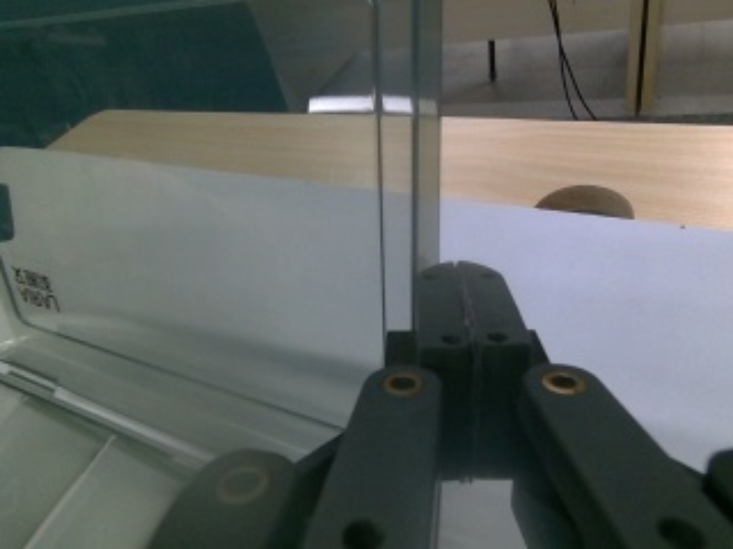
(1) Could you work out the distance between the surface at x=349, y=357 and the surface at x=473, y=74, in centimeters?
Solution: 176.3 centimeters
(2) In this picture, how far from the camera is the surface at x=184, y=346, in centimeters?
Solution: 18.6 centimeters
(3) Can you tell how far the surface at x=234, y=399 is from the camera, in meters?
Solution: 0.178 meters
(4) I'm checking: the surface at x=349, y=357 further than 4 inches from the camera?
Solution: yes
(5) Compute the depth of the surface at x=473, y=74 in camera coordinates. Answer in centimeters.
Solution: 171.1 centimeters
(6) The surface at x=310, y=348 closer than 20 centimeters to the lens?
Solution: yes
